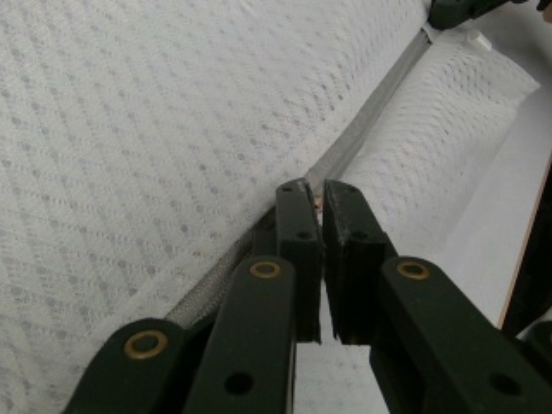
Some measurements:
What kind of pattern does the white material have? Small holes in a diagonal mesh pattern
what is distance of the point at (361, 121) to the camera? Close to 17.4cm.
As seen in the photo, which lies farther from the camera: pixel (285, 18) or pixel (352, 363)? It would be pixel (285, 18).
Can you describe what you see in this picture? A black gripper with brass-coloured rings reaches over white mesh-like fabric with a grey strip running along it, and part of another dark green or black device shows at the top right.
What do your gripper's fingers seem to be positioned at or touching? The grey strip on the white fabric
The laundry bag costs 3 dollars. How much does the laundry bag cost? 3 dollars
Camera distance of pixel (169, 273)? The depth is 10.2cm.
